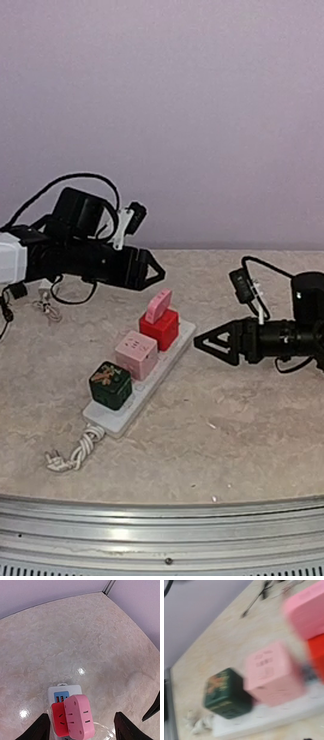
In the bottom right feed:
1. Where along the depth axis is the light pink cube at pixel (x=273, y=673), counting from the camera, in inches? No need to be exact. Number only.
8
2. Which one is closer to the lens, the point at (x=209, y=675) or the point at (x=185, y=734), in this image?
point at (x=185, y=734)
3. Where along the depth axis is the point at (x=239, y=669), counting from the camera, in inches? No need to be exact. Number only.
15
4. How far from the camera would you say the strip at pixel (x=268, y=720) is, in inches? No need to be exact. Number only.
9
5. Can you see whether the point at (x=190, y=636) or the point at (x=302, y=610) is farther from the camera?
point at (x=190, y=636)
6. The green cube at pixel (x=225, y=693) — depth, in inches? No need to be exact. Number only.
9
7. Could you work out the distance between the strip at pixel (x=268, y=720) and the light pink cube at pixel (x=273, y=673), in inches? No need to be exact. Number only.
3
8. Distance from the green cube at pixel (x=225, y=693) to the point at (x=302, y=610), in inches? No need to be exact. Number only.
6
